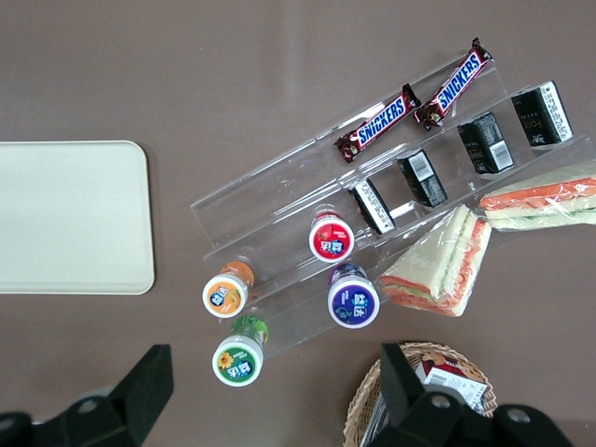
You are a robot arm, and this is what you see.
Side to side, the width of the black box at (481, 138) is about 46 millimetres.
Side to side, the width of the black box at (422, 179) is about 36 millimetres.
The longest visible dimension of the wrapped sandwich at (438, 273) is 140 millimetres.
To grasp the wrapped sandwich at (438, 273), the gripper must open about 89 millimetres.
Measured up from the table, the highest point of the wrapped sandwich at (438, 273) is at 252 millimetres.
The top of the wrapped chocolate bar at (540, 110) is 139 millimetres above the table.
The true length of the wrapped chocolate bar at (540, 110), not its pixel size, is 72 millimetres.
